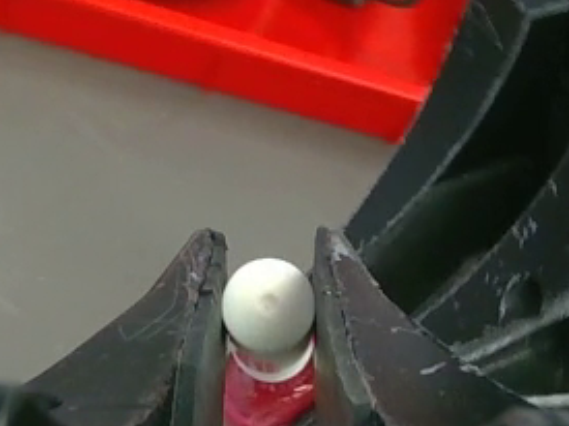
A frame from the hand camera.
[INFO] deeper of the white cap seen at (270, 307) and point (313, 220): point (313, 220)
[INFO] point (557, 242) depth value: 0.14 m
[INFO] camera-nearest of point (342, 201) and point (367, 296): point (367, 296)
